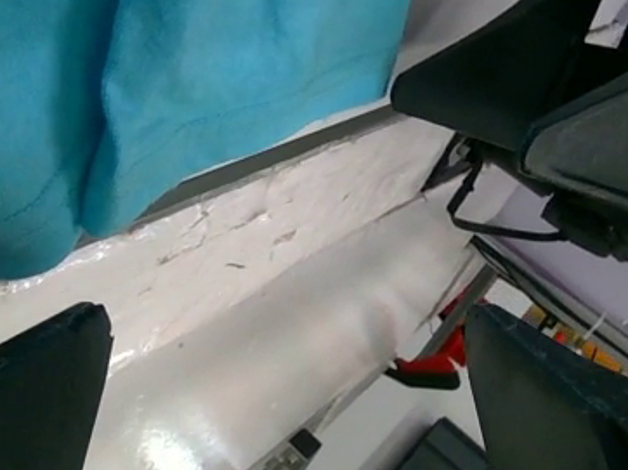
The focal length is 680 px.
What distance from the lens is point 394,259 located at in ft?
1.906

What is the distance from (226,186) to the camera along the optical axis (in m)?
0.246

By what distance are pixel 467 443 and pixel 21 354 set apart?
334.4 centimetres

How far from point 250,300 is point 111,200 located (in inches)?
8.24

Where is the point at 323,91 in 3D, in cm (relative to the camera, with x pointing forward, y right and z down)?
(21.5, 0.3, -4.6)

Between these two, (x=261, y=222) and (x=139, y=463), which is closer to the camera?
(x=261, y=222)

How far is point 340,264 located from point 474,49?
0.226 m

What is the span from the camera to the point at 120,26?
0.434ft

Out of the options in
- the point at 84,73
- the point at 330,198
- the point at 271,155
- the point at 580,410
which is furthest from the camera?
the point at 330,198

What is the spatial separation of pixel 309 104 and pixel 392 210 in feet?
0.847

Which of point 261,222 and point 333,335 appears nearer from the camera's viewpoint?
point 261,222

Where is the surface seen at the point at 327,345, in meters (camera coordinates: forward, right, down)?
(0.611, 0.012, 0.100)

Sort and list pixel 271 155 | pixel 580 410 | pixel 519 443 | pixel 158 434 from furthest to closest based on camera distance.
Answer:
pixel 158 434, pixel 271 155, pixel 519 443, pixel 580 410

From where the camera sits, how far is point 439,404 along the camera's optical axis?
3.320 m

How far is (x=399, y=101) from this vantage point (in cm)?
24.7

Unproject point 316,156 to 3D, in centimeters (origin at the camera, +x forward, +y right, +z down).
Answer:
(29.1, 0.1, -3.3)

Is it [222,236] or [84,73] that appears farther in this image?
[222,236]

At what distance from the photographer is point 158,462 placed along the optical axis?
17.09 inches

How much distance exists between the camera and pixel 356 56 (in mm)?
224

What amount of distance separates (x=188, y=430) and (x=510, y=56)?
12.17 inches

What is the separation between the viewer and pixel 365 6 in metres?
0.213

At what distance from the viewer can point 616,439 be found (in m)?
0.077

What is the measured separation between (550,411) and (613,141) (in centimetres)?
11.1
